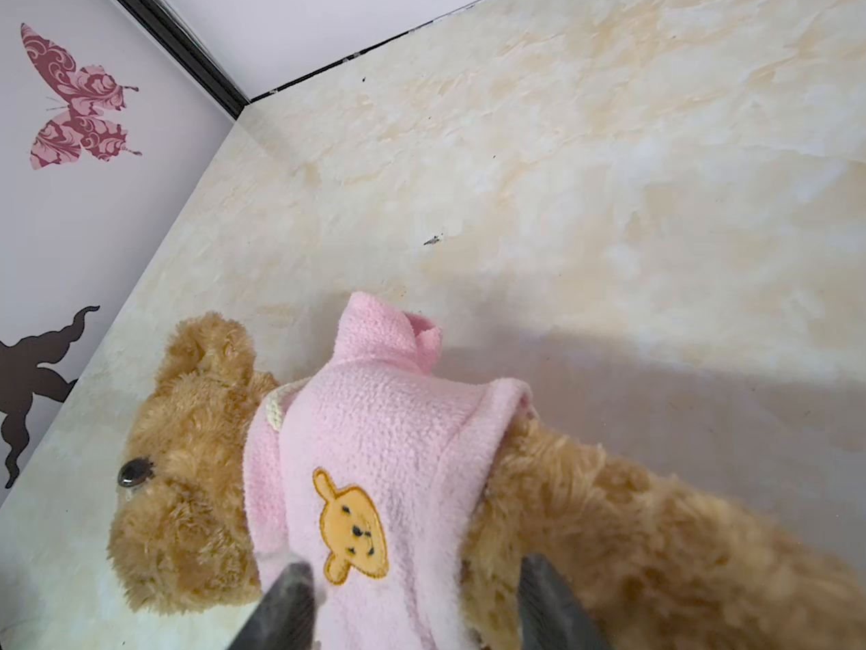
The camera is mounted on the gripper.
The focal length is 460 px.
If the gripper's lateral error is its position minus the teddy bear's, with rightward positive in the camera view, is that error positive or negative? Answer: positive
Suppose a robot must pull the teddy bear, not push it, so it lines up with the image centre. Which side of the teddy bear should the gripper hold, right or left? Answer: right
